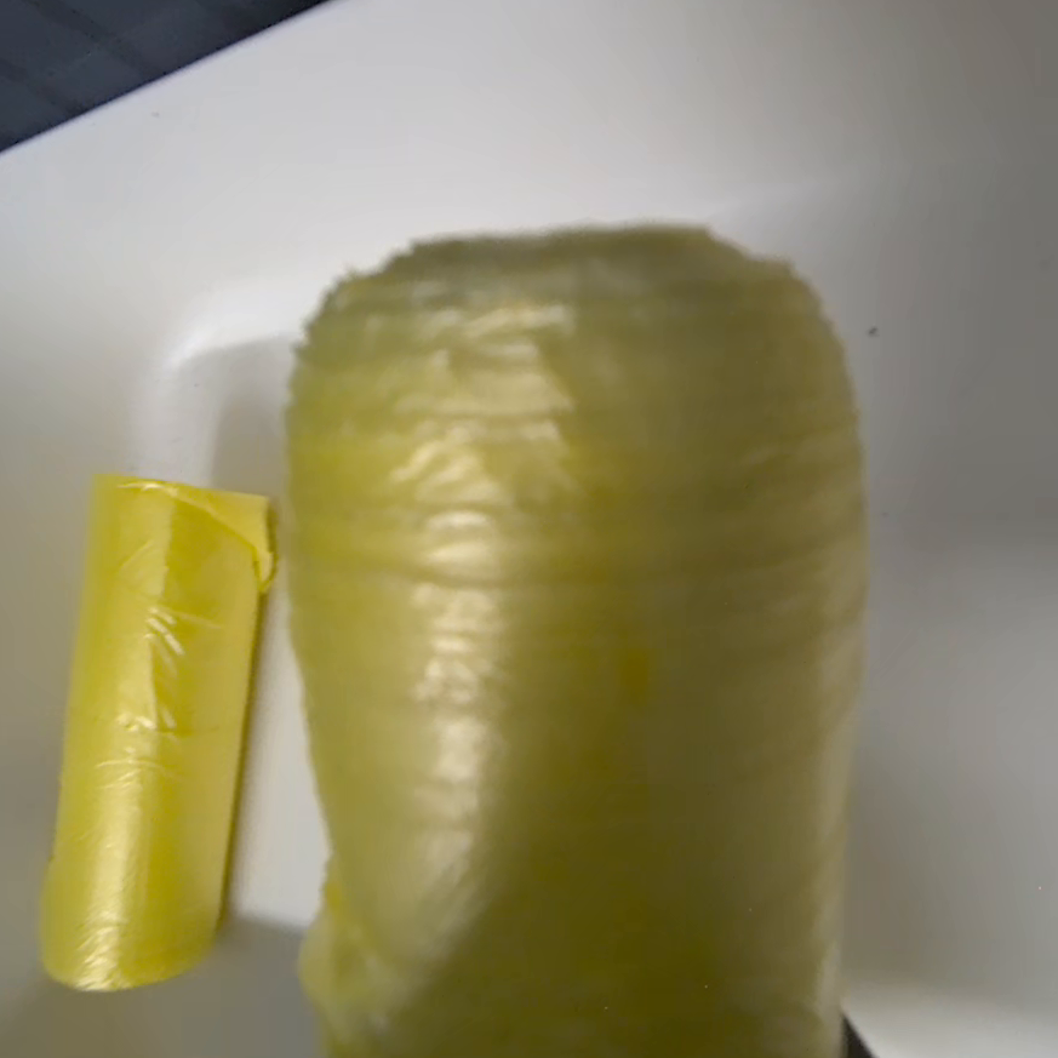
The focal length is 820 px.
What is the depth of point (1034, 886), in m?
0.148
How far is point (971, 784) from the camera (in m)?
0.154
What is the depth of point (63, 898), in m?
0.214
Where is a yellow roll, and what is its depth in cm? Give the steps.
Location: (182, 547)
Edges: (127, 987), (187, 486)
Size in the image = √((187 - 127)² + (987 - 486)²) = 505 px
Actual size ≈ 12.4 cm
Depth = focal length × actual size / size in the image = 820 × 12.4 / 505 = 20.1 cm
